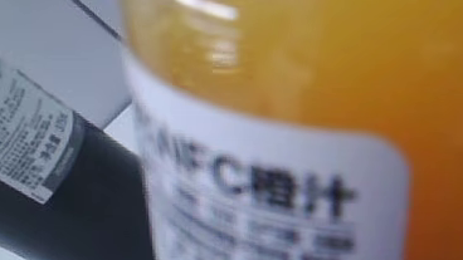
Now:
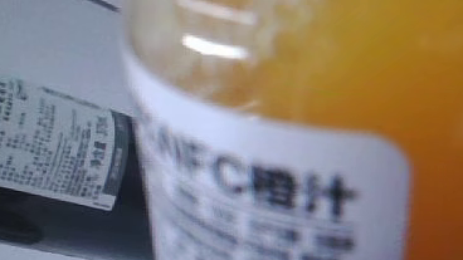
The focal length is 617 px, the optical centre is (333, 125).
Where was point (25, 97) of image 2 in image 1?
[0, 74]
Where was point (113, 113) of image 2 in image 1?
[74, 113]
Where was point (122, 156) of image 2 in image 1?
[72, 155]
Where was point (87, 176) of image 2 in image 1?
[33, 165]
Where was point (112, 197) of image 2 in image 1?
[49, 192]
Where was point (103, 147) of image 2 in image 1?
[57, 142]
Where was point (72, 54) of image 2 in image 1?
[36, 43]
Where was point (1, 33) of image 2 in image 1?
out of view
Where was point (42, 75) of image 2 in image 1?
out of view
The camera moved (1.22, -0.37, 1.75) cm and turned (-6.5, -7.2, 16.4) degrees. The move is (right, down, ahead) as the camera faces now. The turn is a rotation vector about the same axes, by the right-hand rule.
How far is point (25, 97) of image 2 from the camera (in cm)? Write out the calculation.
Match in image 1: (0, 74)
Lens distortion: small
Without the rotation = (0, 74) rotated by (6.5, 7.2, -16.4) degrees = (81, 90)
Disparity in x = 81 - 25 = 56 px
Pixels from centre = 81 - 333 = -252 px
Depth = (focal length · move right - pixels from centre · move ahead) / disparity = (617 · 1.22 - (-252) · 1.75) / 56 = (752.74 - (-441)) / 56 = 1193.74 / 56 = 21.3 cm
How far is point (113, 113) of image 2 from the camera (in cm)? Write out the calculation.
Match in image 1: (74, 113)
Lens distortion: small
Without the rotation = (74, 113) rotated by (6.5, 7.2, -16.4) degrees = (157, 106)
Disparity in x = 157 - 113 = 44 px
Pixels from centre = 157 - 333 = -176 px
Depth = (focal length · move right - pixels from centre · move ahead) / disparity = (617 · 1.22 - (-176) · 1.75) / 44 = (752.74 - (-308)) / 44 = 1060.74 / 44 = 24.1 cm
